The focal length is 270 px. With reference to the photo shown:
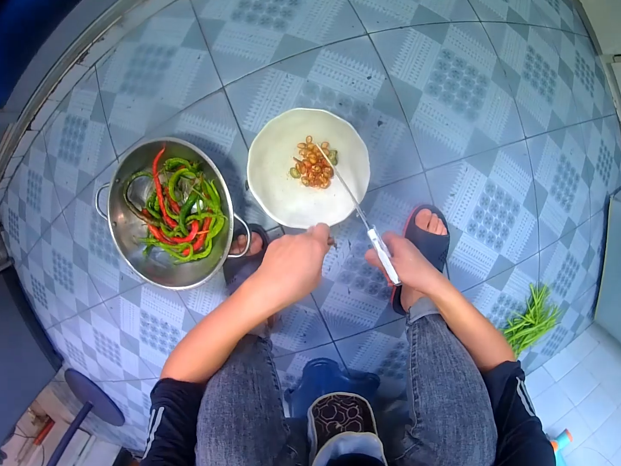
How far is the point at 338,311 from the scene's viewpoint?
0.572 m

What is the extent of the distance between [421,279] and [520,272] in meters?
0.461

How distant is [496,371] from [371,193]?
384 millimetres

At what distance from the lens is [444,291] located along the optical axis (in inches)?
12.81

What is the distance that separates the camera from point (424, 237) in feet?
1.574

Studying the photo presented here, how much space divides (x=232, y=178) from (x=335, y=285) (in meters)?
0.308

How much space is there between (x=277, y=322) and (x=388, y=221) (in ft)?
1.092

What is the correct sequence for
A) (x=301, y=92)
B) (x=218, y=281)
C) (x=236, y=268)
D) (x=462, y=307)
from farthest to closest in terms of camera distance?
(x=218, y=281) → (x=236, y=268) → (x=301, y=92) → (x=462, y=307)

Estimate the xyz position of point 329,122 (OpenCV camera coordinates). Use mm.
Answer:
(31, -179, 401)

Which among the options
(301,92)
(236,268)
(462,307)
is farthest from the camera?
(236,268)

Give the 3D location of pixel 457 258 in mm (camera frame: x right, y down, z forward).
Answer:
(333, 55, 533)

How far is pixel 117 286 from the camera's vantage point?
0.581 meters

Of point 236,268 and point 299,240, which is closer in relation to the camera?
point 299,240

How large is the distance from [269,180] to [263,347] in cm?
28.3

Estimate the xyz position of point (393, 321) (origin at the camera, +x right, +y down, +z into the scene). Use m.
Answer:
(0.196, 0.207, 0.581)

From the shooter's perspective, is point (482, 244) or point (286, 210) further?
point (482, 244)

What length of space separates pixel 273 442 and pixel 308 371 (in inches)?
17.12

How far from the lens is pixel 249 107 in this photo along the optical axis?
46.0 cm

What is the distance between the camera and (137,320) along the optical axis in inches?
23.89

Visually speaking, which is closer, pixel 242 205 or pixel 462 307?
pixel 462 307

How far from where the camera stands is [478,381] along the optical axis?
242mm

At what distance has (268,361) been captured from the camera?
0.360 m

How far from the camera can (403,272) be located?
13.94 inches
